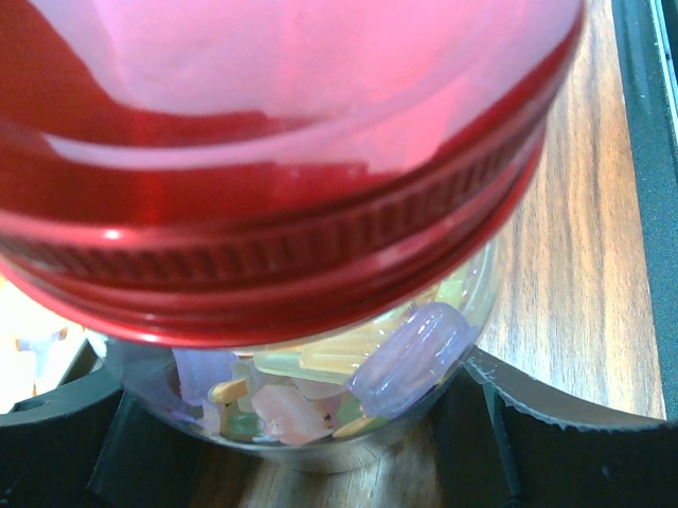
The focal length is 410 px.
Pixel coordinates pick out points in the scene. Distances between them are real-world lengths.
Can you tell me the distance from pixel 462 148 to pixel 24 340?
0.573ft

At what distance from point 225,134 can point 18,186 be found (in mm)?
23

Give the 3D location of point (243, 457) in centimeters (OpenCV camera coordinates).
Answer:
(-3.4, 6.6, 13.5)

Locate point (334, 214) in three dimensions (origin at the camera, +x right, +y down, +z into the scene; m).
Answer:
(-0.001, -0.005, 0.045)

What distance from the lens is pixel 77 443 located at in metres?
0.07

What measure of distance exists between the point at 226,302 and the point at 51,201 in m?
0.02

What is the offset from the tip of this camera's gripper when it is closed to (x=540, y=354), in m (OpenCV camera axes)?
(0.080, 0.011, 0.002)

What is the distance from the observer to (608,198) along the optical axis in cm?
18.5

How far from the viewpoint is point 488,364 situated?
9.8cm

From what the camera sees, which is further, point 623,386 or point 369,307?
point 623,386

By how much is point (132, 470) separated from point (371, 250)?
0.07 m

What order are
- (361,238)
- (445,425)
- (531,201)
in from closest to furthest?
1. (361,238)
2. (445,425)
3. (531,201)

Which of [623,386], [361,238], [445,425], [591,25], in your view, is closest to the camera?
[361,238]

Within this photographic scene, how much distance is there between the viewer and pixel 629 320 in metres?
0.16

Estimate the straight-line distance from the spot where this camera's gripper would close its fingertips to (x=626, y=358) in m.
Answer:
0.11

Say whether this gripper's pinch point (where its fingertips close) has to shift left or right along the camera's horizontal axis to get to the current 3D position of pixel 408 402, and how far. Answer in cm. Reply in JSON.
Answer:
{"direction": "right", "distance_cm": 2.0}

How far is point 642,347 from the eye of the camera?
0.15 metres

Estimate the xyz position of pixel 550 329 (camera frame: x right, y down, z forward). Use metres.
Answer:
(0.077, 0.027, 0.155)

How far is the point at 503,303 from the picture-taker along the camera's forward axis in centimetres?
16.1

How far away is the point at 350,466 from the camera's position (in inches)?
4.82

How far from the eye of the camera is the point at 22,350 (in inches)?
5.89

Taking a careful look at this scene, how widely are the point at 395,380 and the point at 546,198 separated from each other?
0.482 ft

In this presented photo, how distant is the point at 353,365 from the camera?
71mm

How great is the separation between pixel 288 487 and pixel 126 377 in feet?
0.24

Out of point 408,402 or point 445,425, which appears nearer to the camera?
point 408,402

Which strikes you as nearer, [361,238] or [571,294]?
[361,238]

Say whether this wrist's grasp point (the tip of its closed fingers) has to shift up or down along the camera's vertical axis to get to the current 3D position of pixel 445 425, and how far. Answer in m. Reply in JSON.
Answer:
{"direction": "down", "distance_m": 0.023}
